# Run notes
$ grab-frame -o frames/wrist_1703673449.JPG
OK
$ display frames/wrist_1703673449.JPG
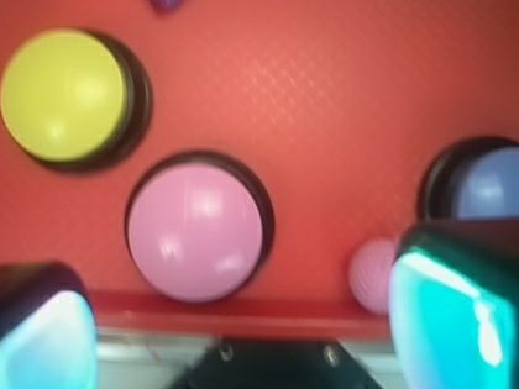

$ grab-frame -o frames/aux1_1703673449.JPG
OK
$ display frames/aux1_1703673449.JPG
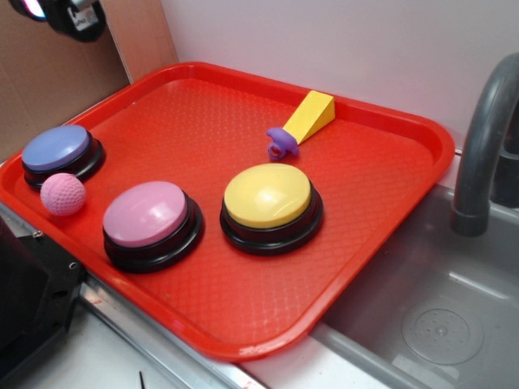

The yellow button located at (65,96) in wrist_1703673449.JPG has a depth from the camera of 21 cm.
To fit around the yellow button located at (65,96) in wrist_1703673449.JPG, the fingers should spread 7 cm.
